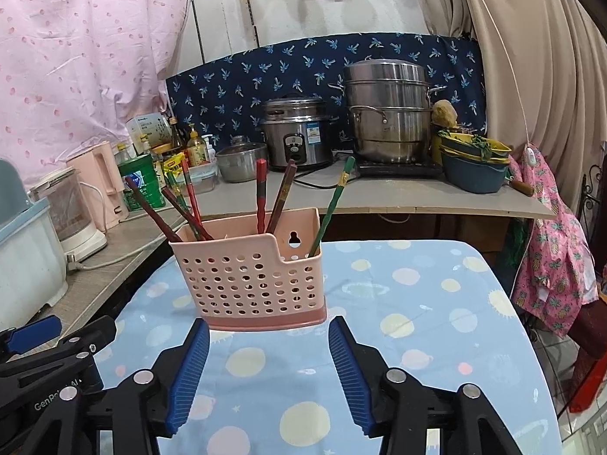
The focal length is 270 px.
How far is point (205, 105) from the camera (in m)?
1.095
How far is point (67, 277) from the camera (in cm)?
47.3
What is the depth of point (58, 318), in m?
0.173
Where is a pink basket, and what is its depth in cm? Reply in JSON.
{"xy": [246, 280], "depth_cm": 32.8}
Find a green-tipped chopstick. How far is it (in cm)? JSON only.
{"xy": [350, 161], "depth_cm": 29.8}
